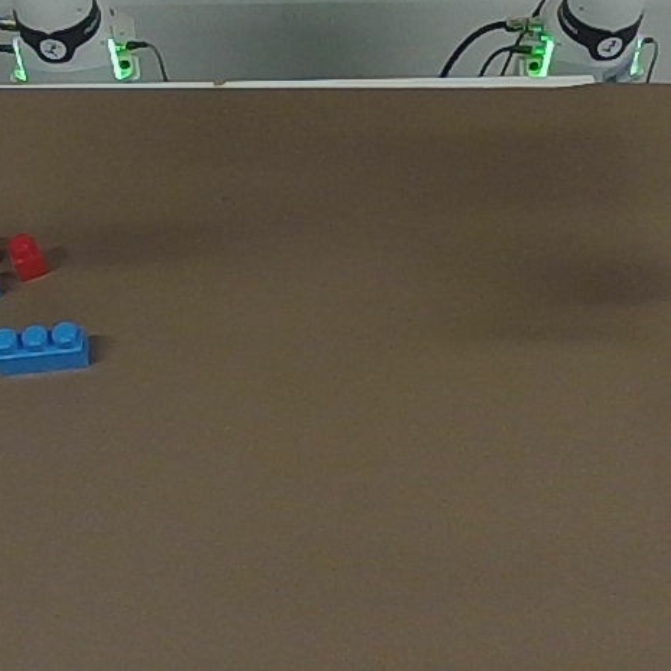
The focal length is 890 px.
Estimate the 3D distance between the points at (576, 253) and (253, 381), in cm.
42.5
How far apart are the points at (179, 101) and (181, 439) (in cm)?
49.9
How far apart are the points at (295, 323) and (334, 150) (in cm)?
27.1
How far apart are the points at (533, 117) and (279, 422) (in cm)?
56.3
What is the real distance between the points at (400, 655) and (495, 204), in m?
0.55
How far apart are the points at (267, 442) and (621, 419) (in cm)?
38.1
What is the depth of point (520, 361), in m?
0.99
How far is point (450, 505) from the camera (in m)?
0.90
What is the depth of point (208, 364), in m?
0.99
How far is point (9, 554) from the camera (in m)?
0.86
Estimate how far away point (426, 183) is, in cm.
114.2
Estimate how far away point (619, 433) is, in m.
0.94
